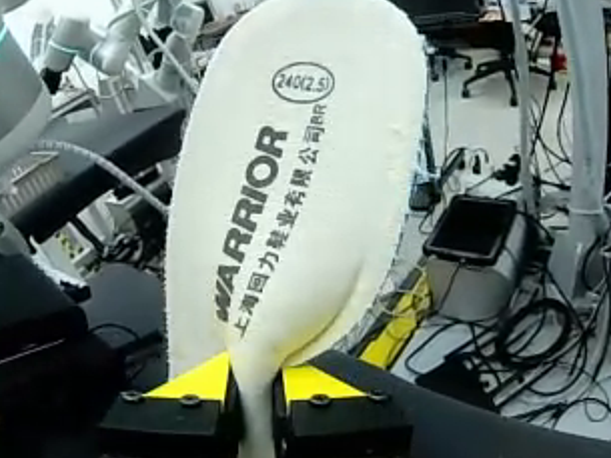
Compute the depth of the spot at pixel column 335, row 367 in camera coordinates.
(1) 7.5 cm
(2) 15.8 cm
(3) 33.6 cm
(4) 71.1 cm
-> (3)
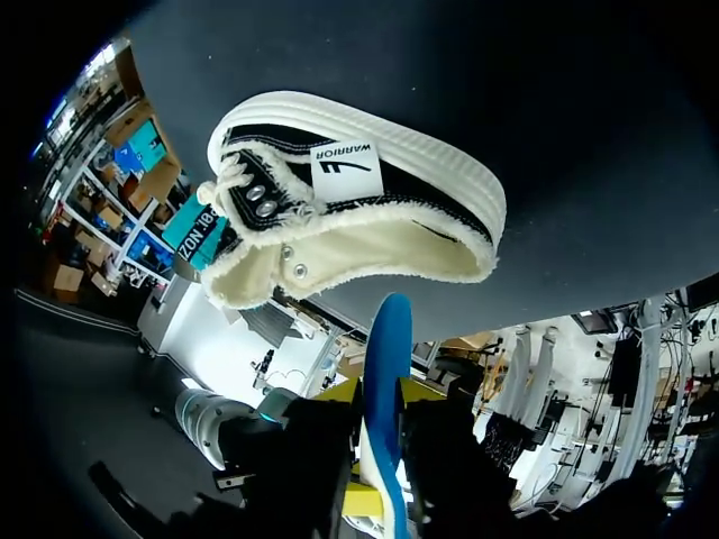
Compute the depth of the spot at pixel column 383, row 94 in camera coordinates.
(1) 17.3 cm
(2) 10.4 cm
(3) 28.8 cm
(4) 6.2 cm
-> (2)
